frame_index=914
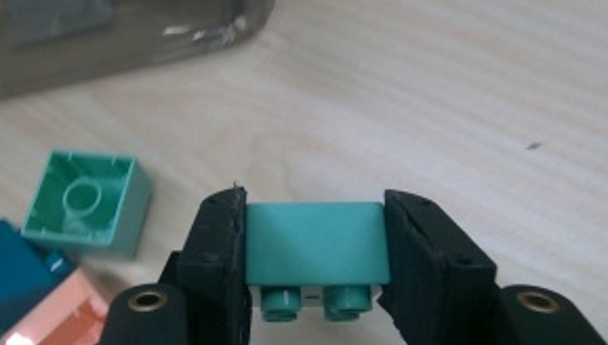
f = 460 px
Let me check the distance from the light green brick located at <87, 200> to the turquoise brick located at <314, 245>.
9.7 centimeters

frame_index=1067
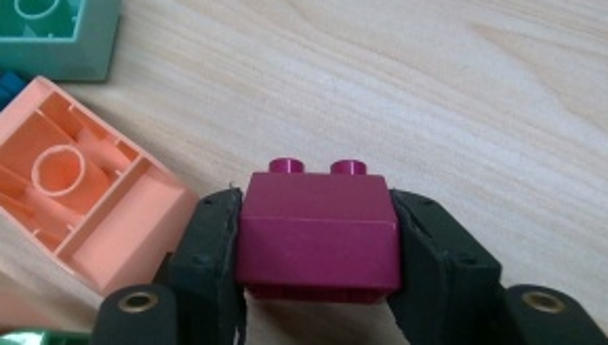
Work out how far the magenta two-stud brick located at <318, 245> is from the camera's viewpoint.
8.1 centimeters

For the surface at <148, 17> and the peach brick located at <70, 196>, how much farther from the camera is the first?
4.5 centimeters

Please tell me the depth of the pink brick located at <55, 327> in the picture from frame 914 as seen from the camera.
12.9 centimeters

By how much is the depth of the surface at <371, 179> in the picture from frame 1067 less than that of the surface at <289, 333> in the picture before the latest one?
5.4 centimeters

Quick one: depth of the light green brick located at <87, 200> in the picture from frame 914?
15.2 centimeters

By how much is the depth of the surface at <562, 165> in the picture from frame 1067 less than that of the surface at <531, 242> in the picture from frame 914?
3.3 centimeters

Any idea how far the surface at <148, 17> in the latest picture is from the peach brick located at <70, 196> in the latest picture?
7.2 centimeters

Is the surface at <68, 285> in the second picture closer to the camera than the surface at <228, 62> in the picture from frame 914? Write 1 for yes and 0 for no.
1

